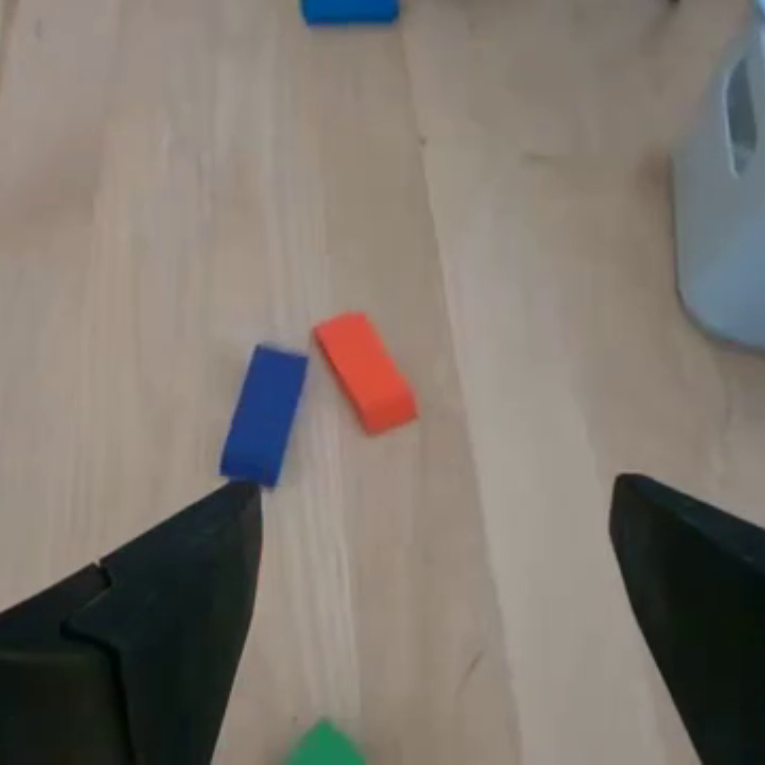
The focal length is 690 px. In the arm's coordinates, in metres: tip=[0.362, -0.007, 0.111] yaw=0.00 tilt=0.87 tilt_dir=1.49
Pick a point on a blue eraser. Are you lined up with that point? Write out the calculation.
Blue eraser: at (262, 415)
Spot straight below the gripper: (364, 633)
Gap right in the picture ~ -0.037 m
Gap up in the picture ~ 0.070 m
Picture right, in the arm's axes = (cos(yaw), sin(yaw)) = (cos(0.00), sin(0.00)) = (1.000, 0.000)
Picture up, in the arm's axes = (-sin(yaw), cos(yaw)) = (0.000, 1.000)
Move = gap right * picture right + gap up * picture up = -0.037 * (1.000, 0.000) + 0.070 * (0.000, 1.000) = (-0.037, 0.070) m
Goal = tip + move = (0.362, -0.007) + (-0.037, 0.070) = (0.325, 0.063) m
Distance to move = sqrt((-0.037)**2 + 0.070**2) = 0.079 m
Lined up (within 0.02 m)? 0.079 >= 0.02, so no
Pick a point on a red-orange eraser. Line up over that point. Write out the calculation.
Red-orange eraser: at (366, 370)
Spot straight below the gripper: (364, 633)
Gap right in the picture ~ -0.001 m
Gap up in the picture ~ 0.089 m
Picture right, in the arm's axes = (cos(yaw), sin(yaw)) = (cos(0.00), sin(0.00)) = (1.000, 0.000)
Picture up, in the arm's axes = (-sin(yaw), cos(yaw)) = (0.000, 1.000)
Move = gap right * picture right + gap up * picture up = -0.001 * (1.000, 0.000) + 0.089 * (0.000, 1.000) = (-0.001, 0.089) m
Goal = tip + move = (0.362, -0.007) + (-0.001, 0.089) = (0.361, 0.082) m
Distance to move = sqrt((-0.001)**2 + 0.089**2) = 0.089 m
Lined up to begin with (within 0.02 m)? 0.089 >= 0.02, so no
